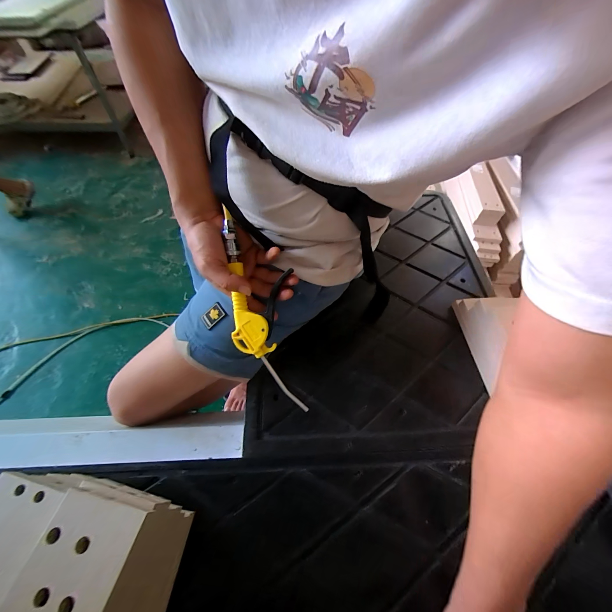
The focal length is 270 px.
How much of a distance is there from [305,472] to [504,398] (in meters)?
0.278

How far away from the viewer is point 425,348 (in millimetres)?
491

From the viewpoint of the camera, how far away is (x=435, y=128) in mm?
177

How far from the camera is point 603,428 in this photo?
0.188 metres

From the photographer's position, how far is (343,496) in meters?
0.369

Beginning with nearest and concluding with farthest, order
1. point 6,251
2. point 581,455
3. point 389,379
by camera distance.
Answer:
1. point 581,455
2. point 389,379
3. point 6,251

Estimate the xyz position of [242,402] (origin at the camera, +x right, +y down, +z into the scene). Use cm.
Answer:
(-20.9, 31.6, 87.4)

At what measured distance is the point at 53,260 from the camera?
1.552m

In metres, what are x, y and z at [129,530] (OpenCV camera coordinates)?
(-0.152, 0.193, 0.228)

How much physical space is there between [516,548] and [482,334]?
29.0cm

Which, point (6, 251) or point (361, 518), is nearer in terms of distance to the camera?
point (361, 518)

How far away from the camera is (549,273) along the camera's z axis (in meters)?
0.169

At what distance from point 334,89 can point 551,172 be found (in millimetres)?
149

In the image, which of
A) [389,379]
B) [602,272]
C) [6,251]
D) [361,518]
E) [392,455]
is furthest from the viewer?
[6,251]

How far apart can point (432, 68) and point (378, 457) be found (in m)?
0.431

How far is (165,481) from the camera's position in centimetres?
37.0

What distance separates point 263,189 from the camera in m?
0.315

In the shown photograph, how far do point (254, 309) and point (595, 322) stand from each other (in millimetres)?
323

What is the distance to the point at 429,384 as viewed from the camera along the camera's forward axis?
1.497 ft

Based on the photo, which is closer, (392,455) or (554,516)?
(554,516)

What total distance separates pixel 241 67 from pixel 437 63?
6.76 inches

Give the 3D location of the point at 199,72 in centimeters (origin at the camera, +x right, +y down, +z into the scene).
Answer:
(-10.8, -23.5, 27.5)

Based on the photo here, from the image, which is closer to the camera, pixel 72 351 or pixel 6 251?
pixel 72 351
